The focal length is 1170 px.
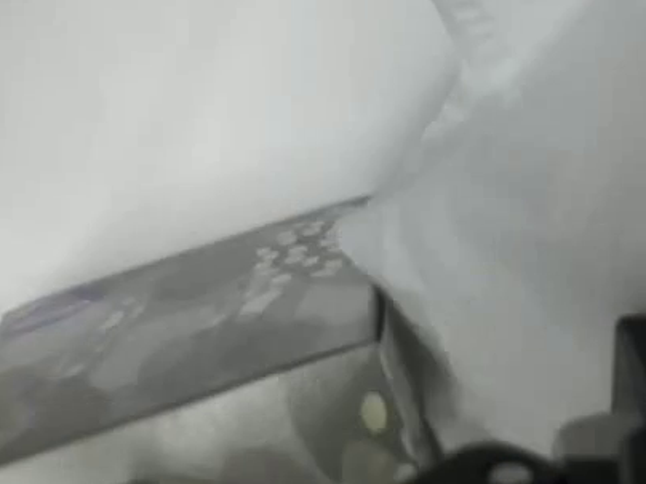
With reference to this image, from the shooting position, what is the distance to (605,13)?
0.524 feet

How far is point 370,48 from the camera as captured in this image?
1.061ft

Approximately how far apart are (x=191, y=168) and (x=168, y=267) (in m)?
0.031

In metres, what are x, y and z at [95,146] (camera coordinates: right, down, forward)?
(-0.062, -0.026, 0.335)

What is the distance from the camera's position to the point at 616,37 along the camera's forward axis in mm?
160

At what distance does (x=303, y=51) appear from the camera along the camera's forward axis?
0.324 metres

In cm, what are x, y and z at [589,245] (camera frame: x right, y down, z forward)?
(3.8, 0.0, 16.6)

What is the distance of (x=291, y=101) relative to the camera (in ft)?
1.076

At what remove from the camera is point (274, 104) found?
329mm

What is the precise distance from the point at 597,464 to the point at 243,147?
8.50 inches

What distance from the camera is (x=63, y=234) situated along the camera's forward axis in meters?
0.342

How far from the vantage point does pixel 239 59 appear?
0.326 meters

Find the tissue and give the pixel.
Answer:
(605, 53)
